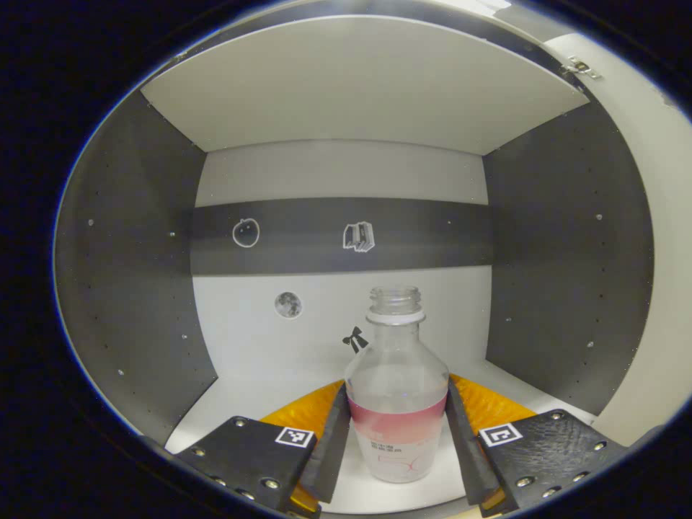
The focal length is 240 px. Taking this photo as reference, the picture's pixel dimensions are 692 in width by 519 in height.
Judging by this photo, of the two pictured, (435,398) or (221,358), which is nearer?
(435,398)

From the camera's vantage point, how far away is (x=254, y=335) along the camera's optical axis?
1.109 ft

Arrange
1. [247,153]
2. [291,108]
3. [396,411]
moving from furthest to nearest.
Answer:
[247,153] → [291,108] → [396,411]

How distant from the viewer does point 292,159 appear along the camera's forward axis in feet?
1.082

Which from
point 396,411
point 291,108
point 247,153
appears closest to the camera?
point 396,411

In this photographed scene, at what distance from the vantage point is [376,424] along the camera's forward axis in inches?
3.92

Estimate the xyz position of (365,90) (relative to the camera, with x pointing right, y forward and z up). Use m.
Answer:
(0.009, 0.203, 0.227)

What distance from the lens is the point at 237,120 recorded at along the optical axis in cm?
24.4

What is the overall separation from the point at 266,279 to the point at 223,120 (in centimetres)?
28.0

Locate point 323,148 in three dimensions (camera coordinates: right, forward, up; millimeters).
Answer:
(-44, 331, 200)

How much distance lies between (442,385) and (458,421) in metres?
0.031

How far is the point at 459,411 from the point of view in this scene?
0.080 meters

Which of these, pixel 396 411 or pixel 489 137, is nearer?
pixel 396 411

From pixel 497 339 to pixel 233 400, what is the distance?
473 millimetres

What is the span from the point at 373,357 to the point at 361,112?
0.319 meters

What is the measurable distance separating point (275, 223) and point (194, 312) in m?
0.220

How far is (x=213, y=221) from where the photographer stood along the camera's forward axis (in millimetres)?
327

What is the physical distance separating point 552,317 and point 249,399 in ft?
1.556

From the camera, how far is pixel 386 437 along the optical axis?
0.098 meters

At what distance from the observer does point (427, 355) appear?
11.4 cm

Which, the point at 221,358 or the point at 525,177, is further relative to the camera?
the point at 221,358

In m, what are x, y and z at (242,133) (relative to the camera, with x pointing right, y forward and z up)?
(-0.174, 0.286, 0.220)

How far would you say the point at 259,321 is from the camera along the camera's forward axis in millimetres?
338
